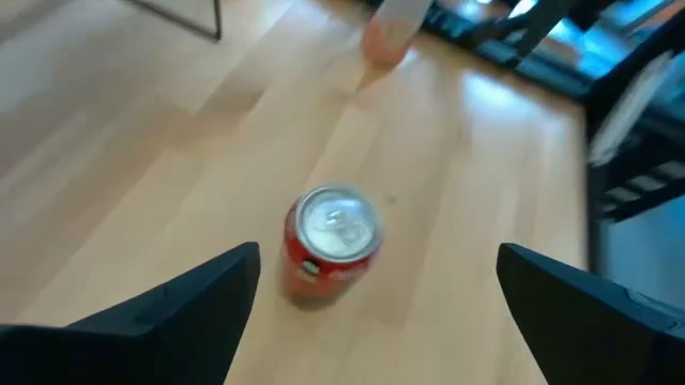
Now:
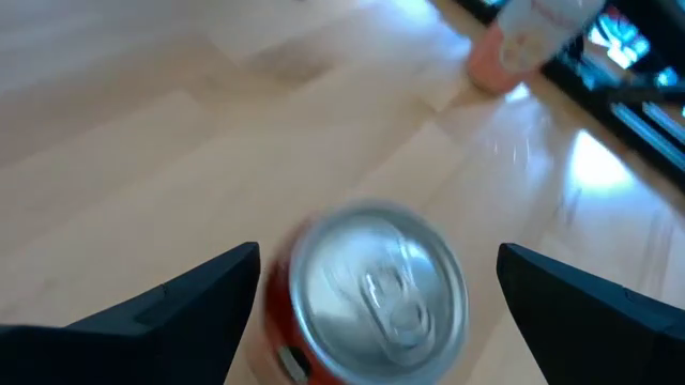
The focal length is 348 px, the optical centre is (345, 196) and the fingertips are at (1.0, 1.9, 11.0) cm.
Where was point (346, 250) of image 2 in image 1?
[316, 213]
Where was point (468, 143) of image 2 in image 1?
[381, 111]
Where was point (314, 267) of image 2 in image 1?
[305, 225]
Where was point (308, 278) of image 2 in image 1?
[305, 229]
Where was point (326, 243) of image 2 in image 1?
[307, 213]
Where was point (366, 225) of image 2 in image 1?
[323, 197]
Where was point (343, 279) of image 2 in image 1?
[318, 225]
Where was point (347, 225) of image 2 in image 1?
[313, 201]
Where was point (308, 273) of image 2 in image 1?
[304, 227]
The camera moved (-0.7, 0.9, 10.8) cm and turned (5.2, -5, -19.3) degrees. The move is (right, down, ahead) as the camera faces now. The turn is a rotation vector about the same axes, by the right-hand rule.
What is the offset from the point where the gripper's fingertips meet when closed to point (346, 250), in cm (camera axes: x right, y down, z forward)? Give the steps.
Match in image 1: (316, 213)
Lens distortion: small, but the shift is too small to rely on once the turn is undone
Depth ≈ 10.5 cm
Right of the camera = (x − centre x) × depth / focal length = (346 − 345) × 10.5 / 348 = 0.0 cm
Down from the camera = (y − centre y) × depth / focal length = (250 − 196) × 10.5 / 348 = 1.6 cm
Offset = (right, down, depth) − fingertips = (0.0, 1.6, 10.5) − (1.0, 1.9, 11.0) = (-1.0, -0.3, -0.5) cm
Between the fingers? yes
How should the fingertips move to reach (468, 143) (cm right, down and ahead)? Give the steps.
Match in image 1: (381, 111)
Lens distortion: small
Corrected for the turn = (381, 111) rotated by (-5.2, 5, 19.3) degrees = (432, 164)
Parallax in x = 432 − 468 = -36 px
Pixels from centre = 432 − 345 = 87 px
Depth = (focal length × move right − pixels from centre × move ahead) / parallax = (348 × (-0.7) − 87 × 10.8) / (-36) = (-243.6 − 939.6) / (-36) = -1183.2 / (-36) = 32.9 cm
Right of the camera = (x − centre x) × depth / focal length = (468 − 345) × 32.9 / 348 = 11.6 cm
Down from the camera = (y − centre y) × depth / focal length = (143 − 196) × 32.9 / 348 = -5.0 cm
Offset = (right, down, depth) − fingertips = (11.6, -5.0, 32.9) − (1.0, 1.9, 11.0) = (10.6, -6.9, 21.9) cm
Between the fingers? no
